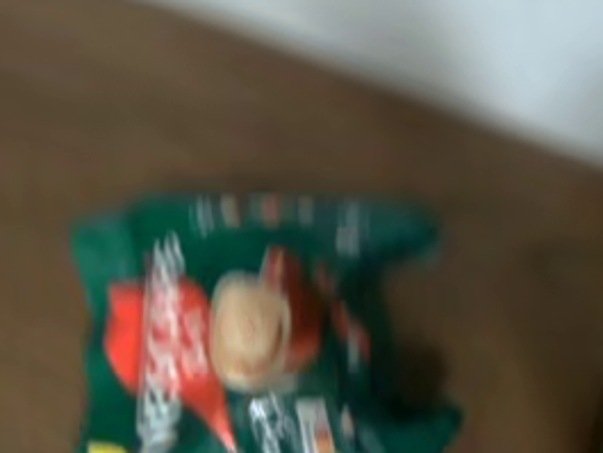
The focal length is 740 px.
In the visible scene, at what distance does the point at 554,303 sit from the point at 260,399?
24.6cm

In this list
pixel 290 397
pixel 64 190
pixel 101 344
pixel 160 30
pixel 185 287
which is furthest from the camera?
pixel 160 30

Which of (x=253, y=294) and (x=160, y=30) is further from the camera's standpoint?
(x=160, y=30)

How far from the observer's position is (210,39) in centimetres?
58.8

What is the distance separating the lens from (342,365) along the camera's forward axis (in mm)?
372

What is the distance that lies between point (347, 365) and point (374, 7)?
0.277m

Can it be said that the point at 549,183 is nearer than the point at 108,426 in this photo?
No

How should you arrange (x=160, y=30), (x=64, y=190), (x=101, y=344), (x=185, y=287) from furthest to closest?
(x=160, y=30), (x=64, y=190), (x=101, y=344), (x=185, y=287)

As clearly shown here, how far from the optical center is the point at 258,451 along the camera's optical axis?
0.361 m

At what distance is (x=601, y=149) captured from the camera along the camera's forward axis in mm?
558

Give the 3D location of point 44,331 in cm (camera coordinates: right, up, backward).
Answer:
(-15.8, -6.6, -47.3)

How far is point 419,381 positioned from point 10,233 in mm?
284

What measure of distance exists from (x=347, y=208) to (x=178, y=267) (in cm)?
10.2

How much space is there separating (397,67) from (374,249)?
0.211 meters

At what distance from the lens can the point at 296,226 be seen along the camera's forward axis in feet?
1.351

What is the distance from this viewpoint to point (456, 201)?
540 mm

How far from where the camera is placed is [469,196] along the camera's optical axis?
1.780 feet

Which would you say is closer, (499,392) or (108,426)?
(108,426)

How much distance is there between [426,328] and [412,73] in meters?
0.203

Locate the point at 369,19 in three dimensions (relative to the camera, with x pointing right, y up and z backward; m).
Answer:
(0.051, 0.150, -0.545)

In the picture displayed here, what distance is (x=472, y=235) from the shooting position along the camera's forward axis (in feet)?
1.730

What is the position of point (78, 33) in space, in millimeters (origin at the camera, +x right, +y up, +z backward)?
(-164, 143, -580)

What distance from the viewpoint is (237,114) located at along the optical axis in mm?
559
